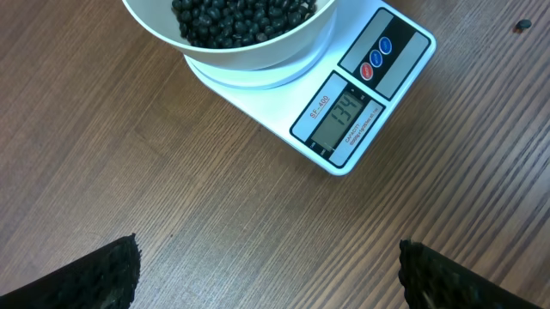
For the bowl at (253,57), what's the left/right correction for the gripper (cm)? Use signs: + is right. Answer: -1.4
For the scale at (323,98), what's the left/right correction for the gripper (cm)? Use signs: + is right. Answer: +4.1
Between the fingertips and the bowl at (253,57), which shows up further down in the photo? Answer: the fingertips
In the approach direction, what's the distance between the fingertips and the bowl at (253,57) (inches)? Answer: 4.6
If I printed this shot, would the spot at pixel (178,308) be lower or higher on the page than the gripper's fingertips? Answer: lower
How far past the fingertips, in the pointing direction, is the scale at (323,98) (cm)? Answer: 16.6
